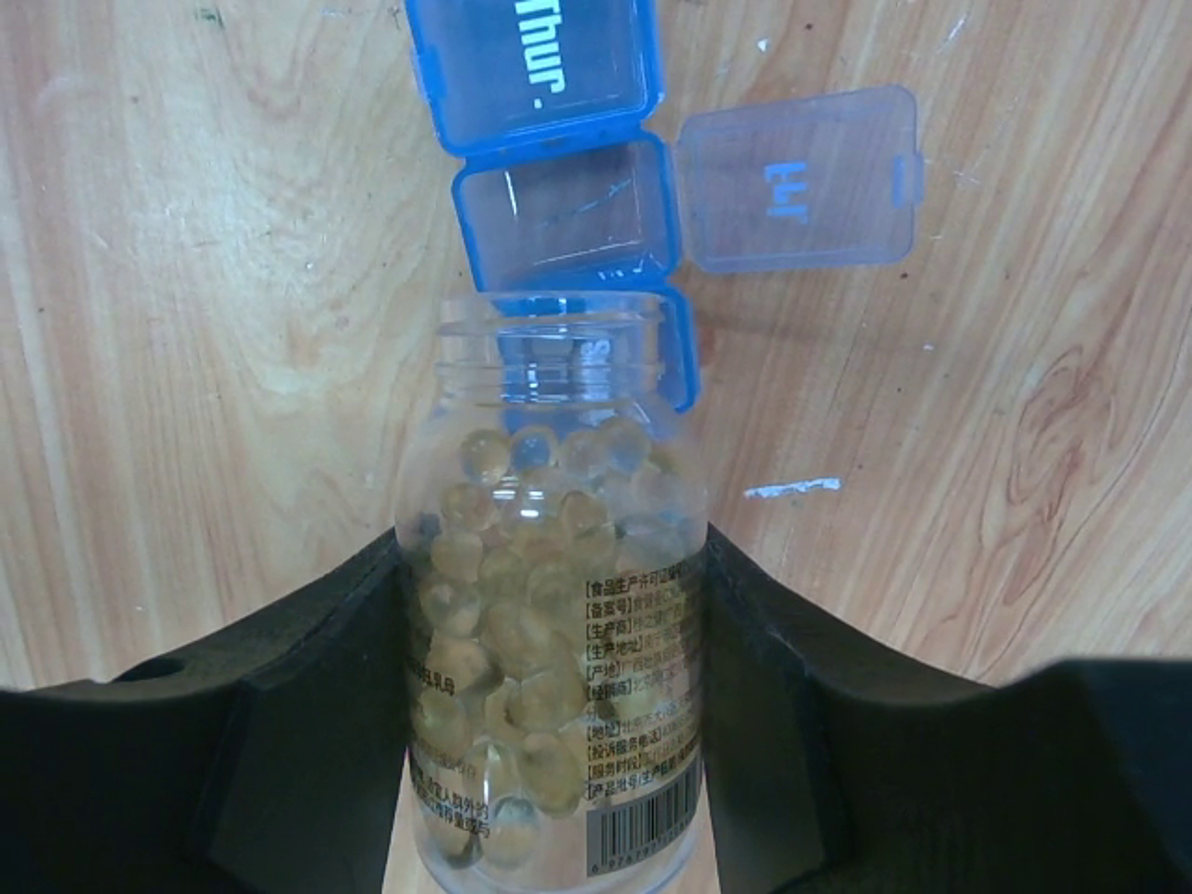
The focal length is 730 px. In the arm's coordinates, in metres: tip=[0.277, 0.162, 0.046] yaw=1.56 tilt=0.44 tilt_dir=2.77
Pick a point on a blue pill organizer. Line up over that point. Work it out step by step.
Blue pill organizer: at (541, 88)
Spot straight below the gripper: (559, 537)
Offset right in the image: about -0.001 m
Offset up in the image: about 0.083 m
Image right, in the arm's axes = (cos(yaw), sin(yaw)) = (cos(1.56), sin(1.56)) = (0.011, 1.000)
Image up, in the arm's axes = (-sin(yaw), cos(yaw)) = (-1.000, 0.011)
Move = offset right * image right + offset up * image up = -0.001 * (0.011, 1.000) + 0.083 * (-1.000, 0.011) = (-0.083, 0.000) m
Target = tip + move = (0.277, 0.162) + (-0.083, 0.000) = (0.194, 0.162) m
Length of the move = sqrt((-0.083)^2 + 0.000^2) = 0.083 m
Already lined up (within 0.02 m)? 0.083 >= 0.02, so no
